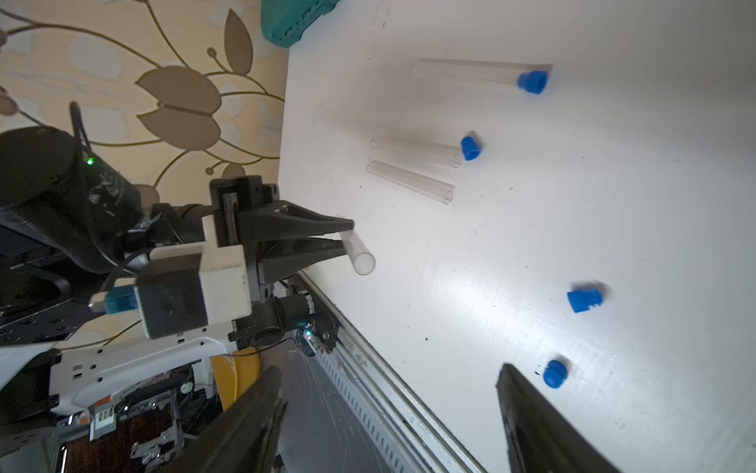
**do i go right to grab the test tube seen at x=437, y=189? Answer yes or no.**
yes

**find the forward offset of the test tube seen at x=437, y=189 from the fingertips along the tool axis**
23.4 cm

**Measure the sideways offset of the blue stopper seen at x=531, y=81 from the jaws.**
right: 12.3 cm

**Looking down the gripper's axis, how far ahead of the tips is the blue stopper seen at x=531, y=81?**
19.3 cm

